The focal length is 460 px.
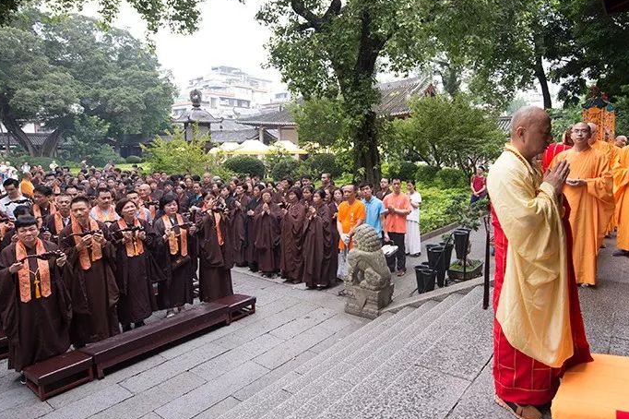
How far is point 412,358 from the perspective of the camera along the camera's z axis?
3.97 metres

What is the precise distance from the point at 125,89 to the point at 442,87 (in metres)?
27.6

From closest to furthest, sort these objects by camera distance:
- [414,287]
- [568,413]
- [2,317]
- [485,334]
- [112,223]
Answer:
[568,413]
[485,334]
[2,317]
[112,223]
[414,287]

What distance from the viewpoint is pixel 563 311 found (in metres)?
2.57

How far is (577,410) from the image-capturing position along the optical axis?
2298 mm

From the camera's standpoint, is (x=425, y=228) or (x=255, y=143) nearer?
(x=425, y=228)

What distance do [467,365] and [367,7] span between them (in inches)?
398

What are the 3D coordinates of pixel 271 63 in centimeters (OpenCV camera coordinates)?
(-122, -443, 1402)

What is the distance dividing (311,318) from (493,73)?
58.0 feet

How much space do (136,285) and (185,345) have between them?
1.22 meters

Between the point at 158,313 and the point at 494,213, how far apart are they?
23.2ft

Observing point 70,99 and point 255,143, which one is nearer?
point 255,143

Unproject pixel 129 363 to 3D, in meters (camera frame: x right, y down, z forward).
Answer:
(-2.36, 2.00, 6.63)

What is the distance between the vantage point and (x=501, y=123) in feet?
89.2

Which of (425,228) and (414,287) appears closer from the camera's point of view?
(414,287)

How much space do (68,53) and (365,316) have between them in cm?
4608

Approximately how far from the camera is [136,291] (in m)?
7.49

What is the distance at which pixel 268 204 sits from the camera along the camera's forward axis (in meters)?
10.6

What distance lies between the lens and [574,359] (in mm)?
2794

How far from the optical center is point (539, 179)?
2.79m

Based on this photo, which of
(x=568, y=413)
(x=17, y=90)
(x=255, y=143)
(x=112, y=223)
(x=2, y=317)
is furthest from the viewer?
(x=17, y=90)

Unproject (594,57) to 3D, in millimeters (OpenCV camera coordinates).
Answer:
(10612, -5758, 15781)

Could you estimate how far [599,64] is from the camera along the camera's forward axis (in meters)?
15.9
